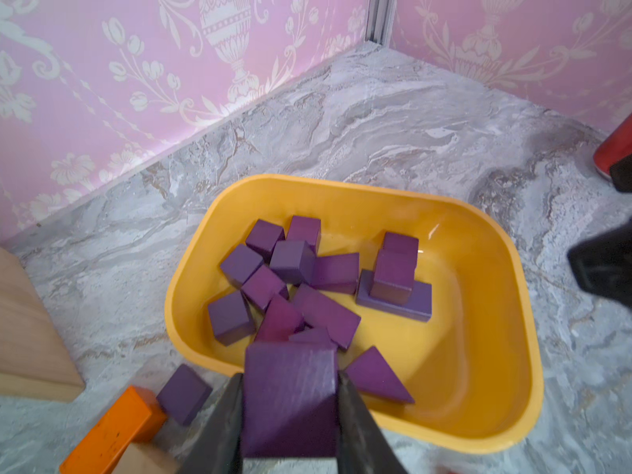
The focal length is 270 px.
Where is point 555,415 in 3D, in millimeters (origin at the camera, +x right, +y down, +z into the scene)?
(170, 120, 211)

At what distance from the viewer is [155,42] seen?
1.035ft

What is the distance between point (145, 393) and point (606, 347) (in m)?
0.365

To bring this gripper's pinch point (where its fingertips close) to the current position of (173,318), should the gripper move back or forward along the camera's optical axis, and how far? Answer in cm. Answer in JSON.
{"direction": "forward", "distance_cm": 8.7}

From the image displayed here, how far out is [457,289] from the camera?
0.832ft

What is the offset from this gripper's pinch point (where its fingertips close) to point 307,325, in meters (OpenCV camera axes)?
(0.001, 0.021, 0.131)

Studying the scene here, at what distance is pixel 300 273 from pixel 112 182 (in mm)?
318

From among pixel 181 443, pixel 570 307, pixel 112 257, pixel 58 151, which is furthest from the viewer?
pixel 58 151

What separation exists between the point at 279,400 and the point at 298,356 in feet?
0.042

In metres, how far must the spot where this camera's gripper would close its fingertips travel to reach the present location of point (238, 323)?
0.129

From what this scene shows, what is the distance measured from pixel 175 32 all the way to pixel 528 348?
1.521 ft

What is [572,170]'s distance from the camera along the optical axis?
33.4 cm

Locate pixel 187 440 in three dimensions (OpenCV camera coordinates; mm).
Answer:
(-99, 147, 198)

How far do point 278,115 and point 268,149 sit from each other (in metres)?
0.075

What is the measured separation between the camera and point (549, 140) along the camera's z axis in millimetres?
362

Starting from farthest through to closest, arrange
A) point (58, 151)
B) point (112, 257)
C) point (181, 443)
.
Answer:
point (58, 151), point (112, 257), point (181, 443)

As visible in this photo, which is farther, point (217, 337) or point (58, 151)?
point (58, 151)

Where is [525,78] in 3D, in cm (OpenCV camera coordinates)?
(33.1, -23.9, 45.7)

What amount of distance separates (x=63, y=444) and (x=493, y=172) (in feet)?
1.603

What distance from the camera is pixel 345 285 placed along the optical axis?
238 millimetres

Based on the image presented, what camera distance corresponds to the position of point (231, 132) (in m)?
0.394

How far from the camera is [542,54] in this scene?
16.80 inches

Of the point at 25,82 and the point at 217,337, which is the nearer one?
the point at 217,337

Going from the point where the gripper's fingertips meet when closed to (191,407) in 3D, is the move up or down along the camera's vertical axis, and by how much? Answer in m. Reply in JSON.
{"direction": "down", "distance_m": 0.073}

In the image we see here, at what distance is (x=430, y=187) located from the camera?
1.074 feet

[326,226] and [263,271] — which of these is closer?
[263,271]

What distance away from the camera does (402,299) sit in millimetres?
224
